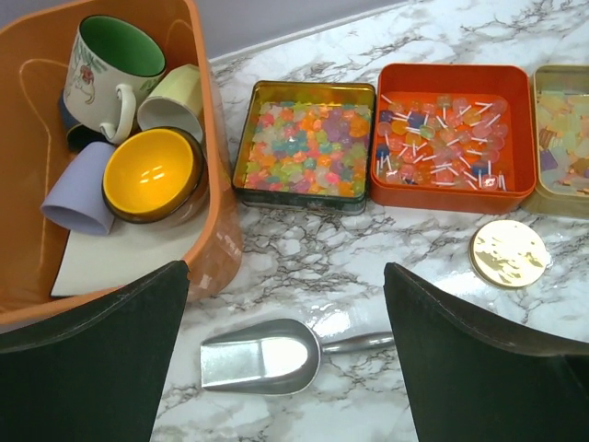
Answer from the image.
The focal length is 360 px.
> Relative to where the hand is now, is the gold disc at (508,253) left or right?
Right.
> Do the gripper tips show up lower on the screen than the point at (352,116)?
Yes.
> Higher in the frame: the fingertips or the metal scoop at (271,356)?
The fingertips.
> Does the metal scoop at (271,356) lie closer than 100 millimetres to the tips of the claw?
No.
